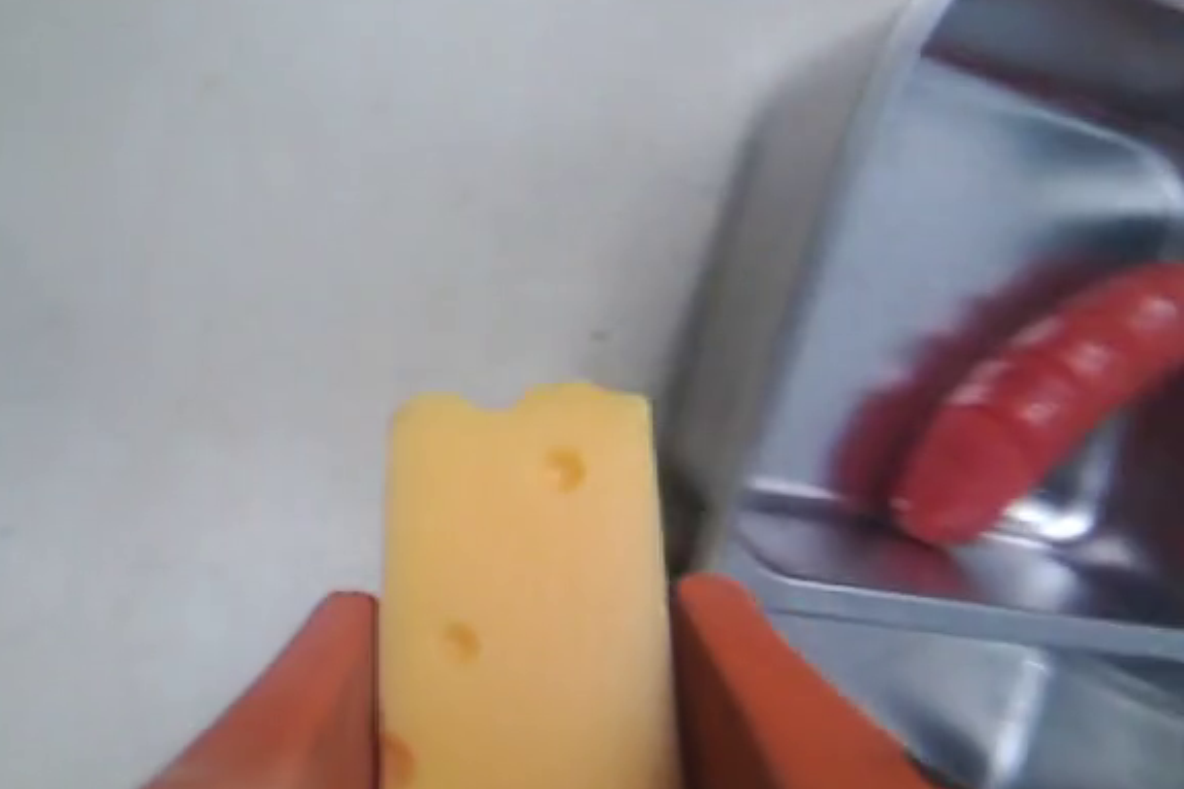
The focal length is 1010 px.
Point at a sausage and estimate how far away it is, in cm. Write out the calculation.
Location: (1026, 406)
Edge pixels: (1002, 349), (1079, 440)
Size in pixels = √((1079 − 1002)² + (440 − 349)²) = 119 px
Physical size ≈ 2.7 cm
Depth = focal length × physical size ÷ size in pixels = 1010 × 2.7 ÷ 119 = 22.9 cm
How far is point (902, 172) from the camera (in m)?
0.251
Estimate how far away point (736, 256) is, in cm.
23.2
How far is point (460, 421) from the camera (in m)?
0.112
